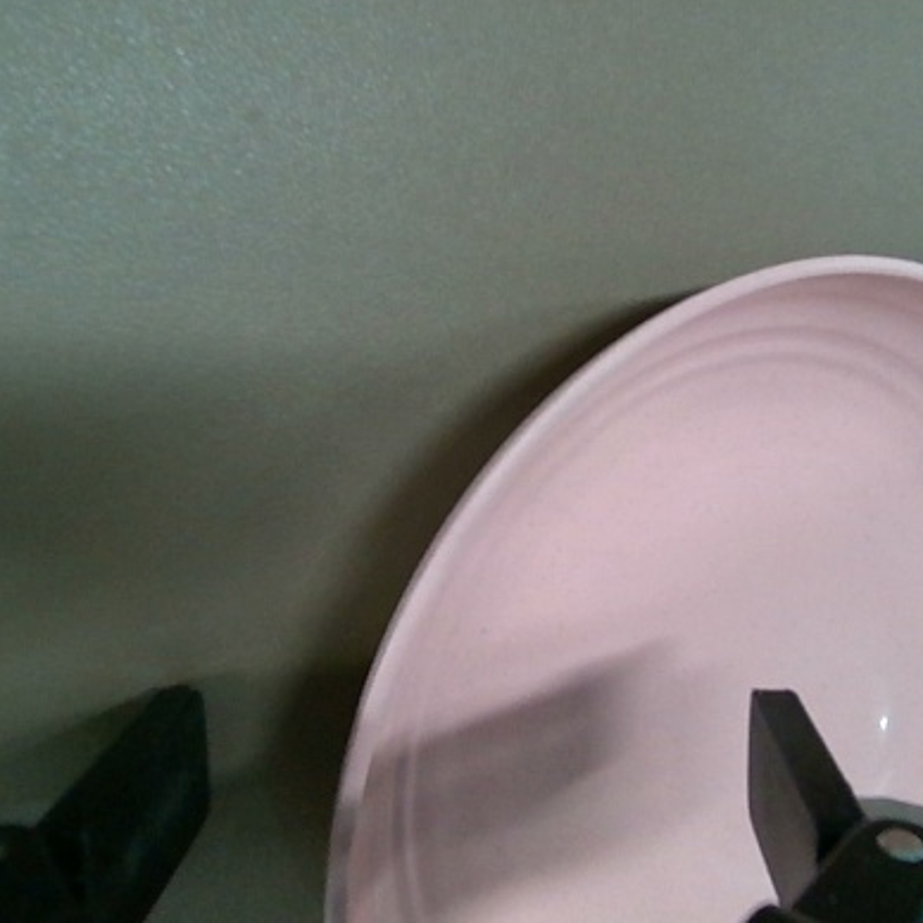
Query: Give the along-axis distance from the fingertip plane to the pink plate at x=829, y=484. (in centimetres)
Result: approx. 3.9 cm
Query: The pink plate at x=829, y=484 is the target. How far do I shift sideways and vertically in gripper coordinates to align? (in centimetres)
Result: right 7.3 cm, then up 3.3 cm
